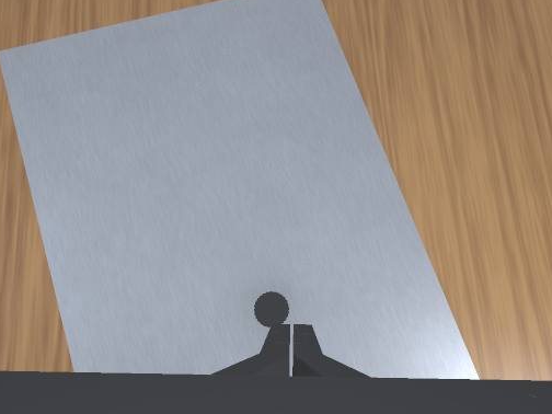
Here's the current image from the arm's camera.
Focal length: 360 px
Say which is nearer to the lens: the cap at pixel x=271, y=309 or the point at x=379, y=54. the cap at pixel x=271, y=309
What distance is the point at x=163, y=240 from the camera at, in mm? 383 mm
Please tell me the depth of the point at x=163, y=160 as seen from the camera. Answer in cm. 40.4 cm
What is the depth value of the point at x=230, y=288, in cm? 37.4 cm
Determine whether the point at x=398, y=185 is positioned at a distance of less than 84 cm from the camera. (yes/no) yes
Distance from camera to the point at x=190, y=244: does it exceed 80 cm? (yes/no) no
